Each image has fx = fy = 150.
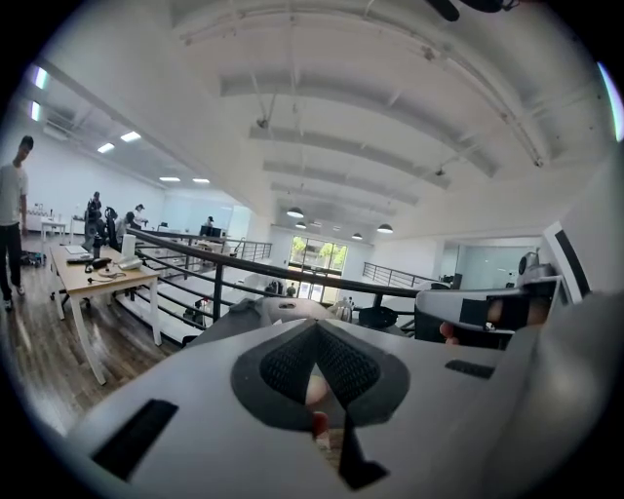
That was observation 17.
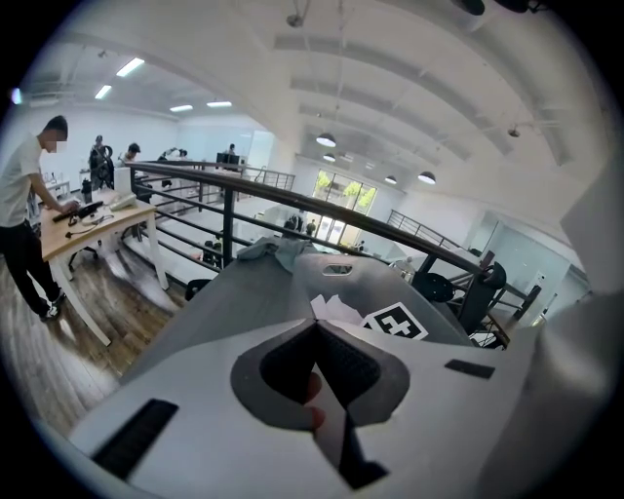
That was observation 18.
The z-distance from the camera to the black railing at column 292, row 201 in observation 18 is 0.8 meters.
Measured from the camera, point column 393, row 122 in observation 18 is 3.2 meters away.
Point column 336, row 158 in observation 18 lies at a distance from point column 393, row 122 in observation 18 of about 2.9 meters.
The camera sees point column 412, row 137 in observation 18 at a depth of 3.4 meters.
